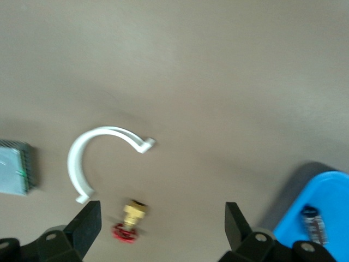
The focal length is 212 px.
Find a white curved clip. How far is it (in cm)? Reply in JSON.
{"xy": [75, 159], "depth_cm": 40.3}
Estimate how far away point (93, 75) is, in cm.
37.1
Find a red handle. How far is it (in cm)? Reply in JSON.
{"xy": [124, 233], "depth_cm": 41.4}
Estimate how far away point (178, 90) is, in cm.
35.8
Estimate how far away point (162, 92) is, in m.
0.363
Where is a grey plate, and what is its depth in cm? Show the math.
Location: (13, 169)
Edges: (17, 141), (17, 195)
Size in pixels = 195 - 141 = 54 px
Real size ≈ 10.5 cm
Distance from the camera = focal length * real size / size in pixels = 212 * 10.5 / 54 = 41.2 cm
